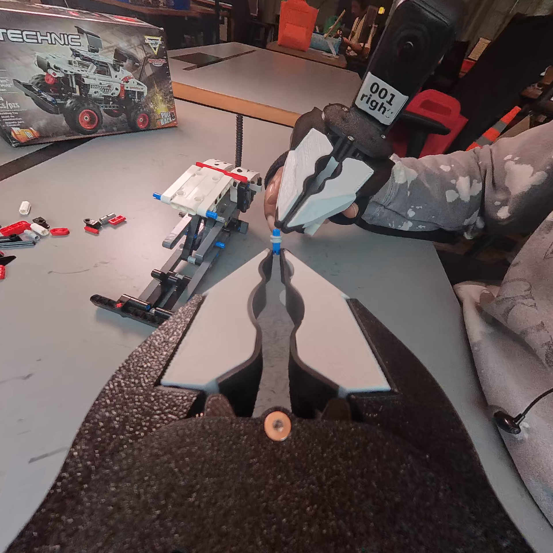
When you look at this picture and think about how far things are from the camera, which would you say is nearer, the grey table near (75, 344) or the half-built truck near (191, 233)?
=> grey table
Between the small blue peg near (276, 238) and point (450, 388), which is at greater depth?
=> point (450, 388)
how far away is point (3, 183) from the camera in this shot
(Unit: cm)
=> 28.6
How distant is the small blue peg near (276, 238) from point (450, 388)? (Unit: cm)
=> 20.9
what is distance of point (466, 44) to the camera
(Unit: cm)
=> 307.4
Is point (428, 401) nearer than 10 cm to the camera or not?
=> Yes.
